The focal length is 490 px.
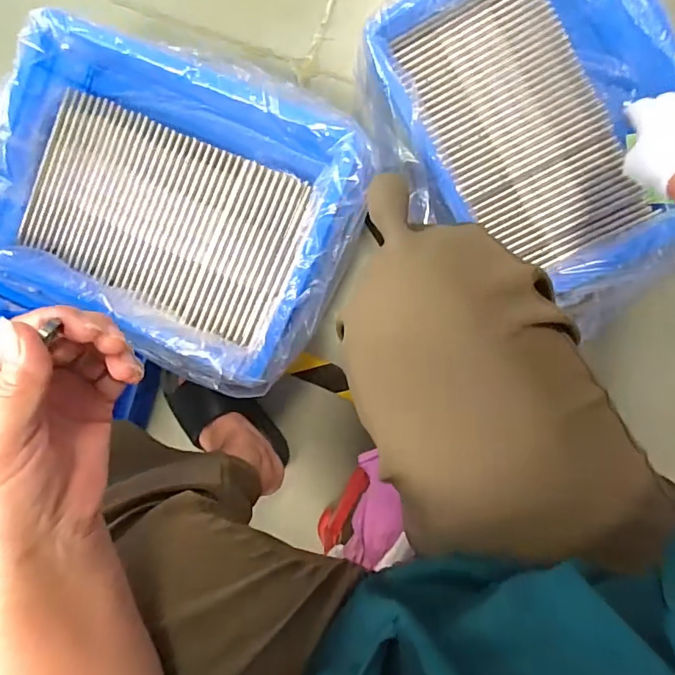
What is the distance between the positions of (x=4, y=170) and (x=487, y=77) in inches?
24.37

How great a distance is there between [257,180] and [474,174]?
292mm

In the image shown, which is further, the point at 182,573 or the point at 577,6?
the point at 577,6

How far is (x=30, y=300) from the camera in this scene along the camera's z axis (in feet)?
1.851

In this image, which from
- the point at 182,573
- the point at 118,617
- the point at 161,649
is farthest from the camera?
the point at 182,573

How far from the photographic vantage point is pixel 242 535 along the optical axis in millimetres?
455

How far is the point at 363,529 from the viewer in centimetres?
57.2

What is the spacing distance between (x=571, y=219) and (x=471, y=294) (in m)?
0.481

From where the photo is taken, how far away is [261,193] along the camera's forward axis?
57.7 centimetres

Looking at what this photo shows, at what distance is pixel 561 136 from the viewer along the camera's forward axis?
630 millimetres

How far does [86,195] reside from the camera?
1.973 ft

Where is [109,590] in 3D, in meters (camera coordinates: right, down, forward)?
(-0.126, 0.137, 0.282)

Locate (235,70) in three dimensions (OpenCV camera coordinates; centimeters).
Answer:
(-13.2, -34.4, 59.1)

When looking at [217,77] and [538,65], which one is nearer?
[217,77]

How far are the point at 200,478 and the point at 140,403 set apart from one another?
369 millimetres

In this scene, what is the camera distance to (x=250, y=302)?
59.6cm

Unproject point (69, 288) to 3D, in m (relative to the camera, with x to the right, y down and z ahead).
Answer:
(-0.303, -0.057, 0.537)

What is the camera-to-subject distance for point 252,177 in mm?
575

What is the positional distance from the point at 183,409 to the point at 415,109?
1.715 feet

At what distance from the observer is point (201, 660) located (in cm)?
36.7

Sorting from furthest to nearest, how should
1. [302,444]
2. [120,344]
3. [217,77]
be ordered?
1. [302,444]
2. [217,77]
3. [120,344]

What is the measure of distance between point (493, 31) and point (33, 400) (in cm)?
66.7

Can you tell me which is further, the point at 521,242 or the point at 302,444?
the point at 302,444
